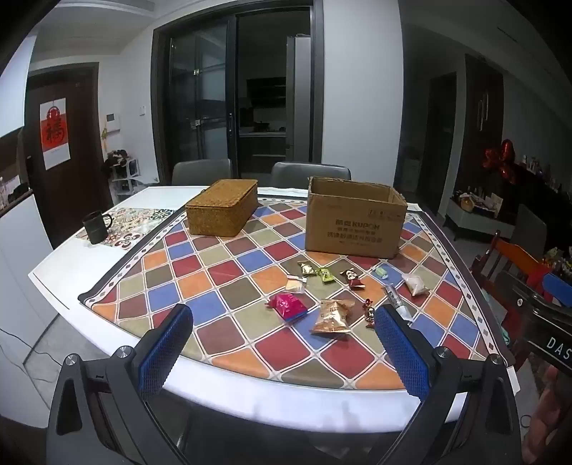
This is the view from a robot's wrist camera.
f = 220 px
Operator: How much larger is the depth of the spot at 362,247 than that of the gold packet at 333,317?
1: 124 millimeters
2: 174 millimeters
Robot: 2: 174 millimeters
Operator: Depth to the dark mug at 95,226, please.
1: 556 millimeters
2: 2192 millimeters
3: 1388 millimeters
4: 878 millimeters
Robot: 1: 556 millimeters
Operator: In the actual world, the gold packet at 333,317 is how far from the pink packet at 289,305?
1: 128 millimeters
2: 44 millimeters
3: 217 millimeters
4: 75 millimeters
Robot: 4: 75 millimeters
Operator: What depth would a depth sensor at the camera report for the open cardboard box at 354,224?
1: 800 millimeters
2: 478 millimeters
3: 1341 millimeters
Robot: 2: 478 millimeters
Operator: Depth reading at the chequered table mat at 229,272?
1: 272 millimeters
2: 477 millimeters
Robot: 2: 477 millimeters
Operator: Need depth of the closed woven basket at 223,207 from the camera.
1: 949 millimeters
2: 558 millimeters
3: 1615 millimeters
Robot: 2: 558 millimeters
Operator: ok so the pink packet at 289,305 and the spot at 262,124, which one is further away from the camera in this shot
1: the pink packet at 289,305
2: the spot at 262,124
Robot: 2: the spot at 262,124
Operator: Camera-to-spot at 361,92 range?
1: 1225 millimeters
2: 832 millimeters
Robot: 1: 1225 millimeters
